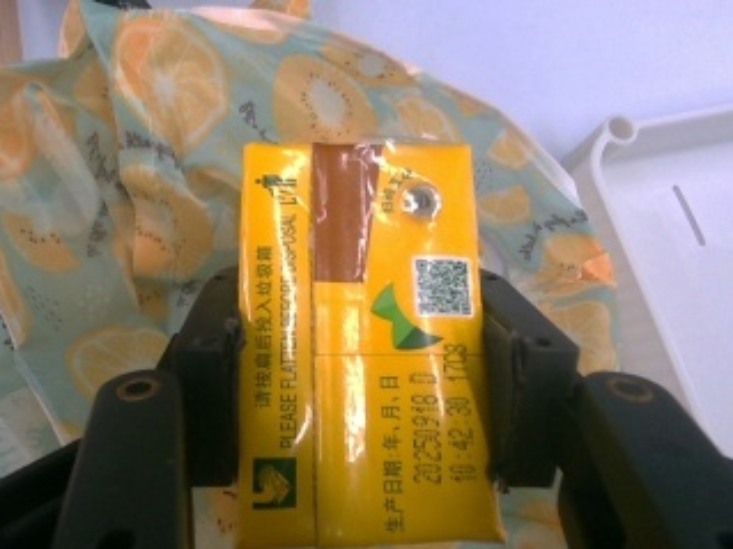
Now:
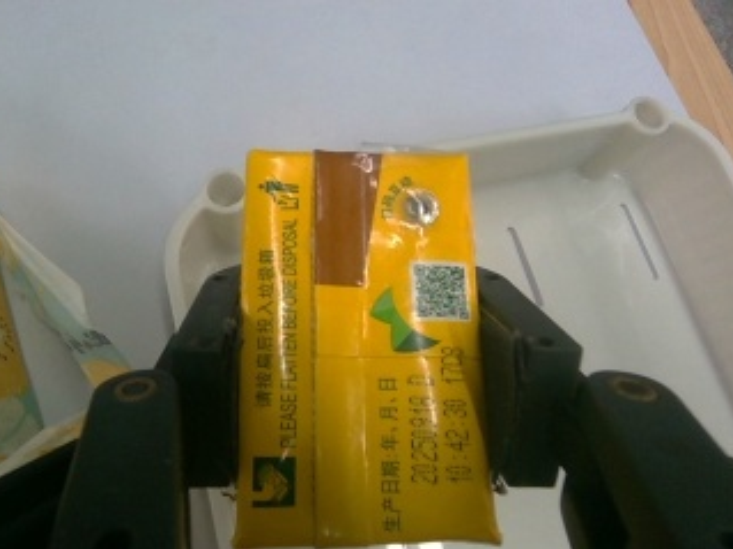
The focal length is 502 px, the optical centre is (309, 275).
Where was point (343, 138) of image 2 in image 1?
[640, 100]
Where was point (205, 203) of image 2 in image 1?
[610, 136]
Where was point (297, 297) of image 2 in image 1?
moved
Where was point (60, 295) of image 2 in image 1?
[562, 187]
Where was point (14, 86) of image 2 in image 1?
[402, 58]
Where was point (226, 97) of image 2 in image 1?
[552, 68]
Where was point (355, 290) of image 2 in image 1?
moved
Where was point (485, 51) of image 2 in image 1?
out of view
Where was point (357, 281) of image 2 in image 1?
moved
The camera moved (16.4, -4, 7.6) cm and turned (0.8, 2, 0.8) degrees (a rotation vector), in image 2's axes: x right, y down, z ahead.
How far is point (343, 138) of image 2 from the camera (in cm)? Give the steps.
In image 1: (640, 100)
Lens distortion: small
With the camera's turn undone = (640, 100) rotated by (-0.8, -2, -0.8) degrees = (612, 107)
Disparity in x = 612 − 343 = 269 px
Pixels from centre = 612 − 309 = 303 px
Depth = (focal length × move right − pixels from centre × move ahead) / disparity = (502 × 16.4 − 303 × 7.6) / 269 = (8232.8 − 2302.8) / 269 = 5930 / 269 = 22.0 cm
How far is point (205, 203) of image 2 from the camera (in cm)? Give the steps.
In image 1: (610, 136)
Lens distortion: small
With the camera's turn undone = (610, 136) rotated by (-0.8, -2, -0.8) degrees = (584, 142)
Disparity in x = 584 − 205 = 379 px
Pixels from centre = 584 − 309 = 275 px
Depth = (focal length × move right − pixels from centre × move ahead) / disparity = (502 × 16.4 − 275 × 7.6) / 379 = (8232.8 − 2090) / 379 = 6142.8 / 379 = 16.2 cm
